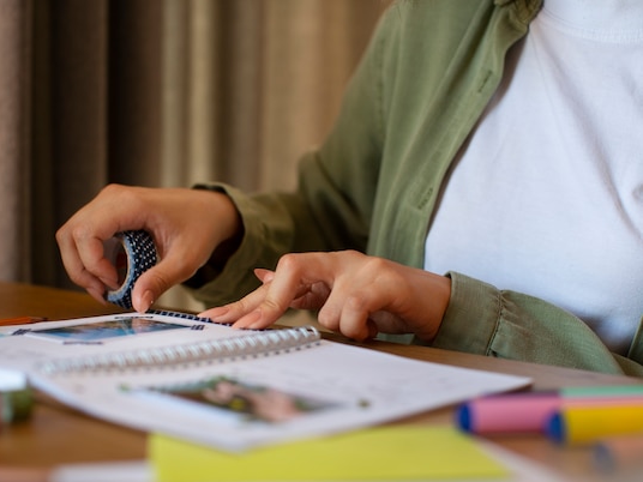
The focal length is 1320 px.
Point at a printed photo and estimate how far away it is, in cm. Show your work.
Position in the image: (244, 399)
Edges: (126, 390), (332, 407)
Size in pixels = sqrt((332 - 126)^2 + (407 - 390)^2) = 207 px
Real size: about 10.0 cm
Distance from the camera = focal length * real size / size in pixels = 1320 * 10.0 / 207 = 63.8 cm
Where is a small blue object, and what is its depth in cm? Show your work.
Position in the image: (130, 263)
Edges: (119, 306), (138, 230)
Size in pixels = sqrt((138 - 119)^2 + (306 - 230)^2) = 78 px
Real size: about 5.6 cm
Distance from the camera = focal length * real size / size in pixels = 1320 * 5.6 / 78 = 94.8 cm
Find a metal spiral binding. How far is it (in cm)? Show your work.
Position in the image: (191, 353)
Edges: (42, 369), (318, 336)
Size in pixels = sqrt((318 - 42)^2 + (369 - 336)^2) = 278 px
Real size: about 15.2 cm
Distance from the camera = focal length * real size / size in pixels = 1320 * 15.2 / 278 = 72.2 cm
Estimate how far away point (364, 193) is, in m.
1.25
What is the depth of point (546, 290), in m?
0.98
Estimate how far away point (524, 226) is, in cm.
101.2
